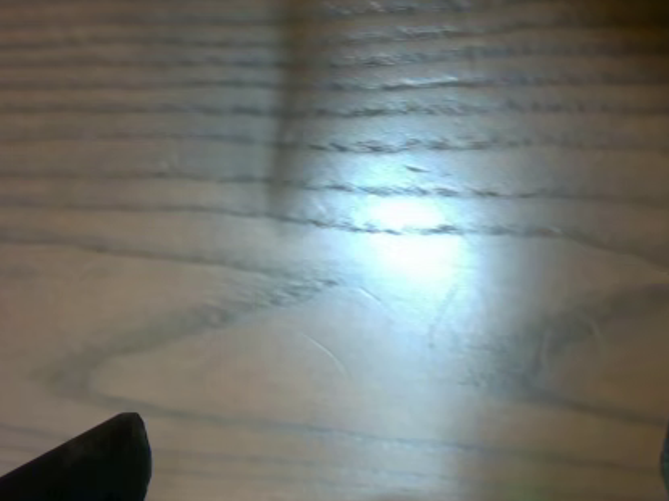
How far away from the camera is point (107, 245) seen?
0.140 meters

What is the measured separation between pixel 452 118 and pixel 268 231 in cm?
5.1

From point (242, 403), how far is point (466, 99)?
0.116 metres

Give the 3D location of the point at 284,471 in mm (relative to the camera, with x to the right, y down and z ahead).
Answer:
(-17, 78, 185)

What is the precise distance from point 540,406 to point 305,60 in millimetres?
109

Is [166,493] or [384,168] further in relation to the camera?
[166,493]

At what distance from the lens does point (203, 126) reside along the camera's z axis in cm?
11.4

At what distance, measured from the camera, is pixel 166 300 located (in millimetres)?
147

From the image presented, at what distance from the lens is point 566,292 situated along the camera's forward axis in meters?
0.116

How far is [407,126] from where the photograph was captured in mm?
103

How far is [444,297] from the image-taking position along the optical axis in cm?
12.5

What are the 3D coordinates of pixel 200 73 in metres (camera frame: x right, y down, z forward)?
(-0.026, -0.035, 0.107)

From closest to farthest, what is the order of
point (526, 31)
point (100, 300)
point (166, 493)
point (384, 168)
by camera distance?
1. point (526, 31)
2. point (384, 168)
3. point (100, 300)
4. point (166, 493)

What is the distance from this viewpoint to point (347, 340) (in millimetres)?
141

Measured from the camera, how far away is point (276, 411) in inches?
6.53

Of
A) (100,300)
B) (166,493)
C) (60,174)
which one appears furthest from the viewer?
(166,493)

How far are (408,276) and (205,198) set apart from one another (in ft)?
0.165

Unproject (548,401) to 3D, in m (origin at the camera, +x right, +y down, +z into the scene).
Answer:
(0.059, 0.042, 0.138)

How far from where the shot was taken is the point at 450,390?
5.65 inches

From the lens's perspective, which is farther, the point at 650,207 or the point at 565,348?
the point at 565,348

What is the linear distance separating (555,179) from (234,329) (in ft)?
0.305

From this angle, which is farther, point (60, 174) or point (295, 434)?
point (295, 434)
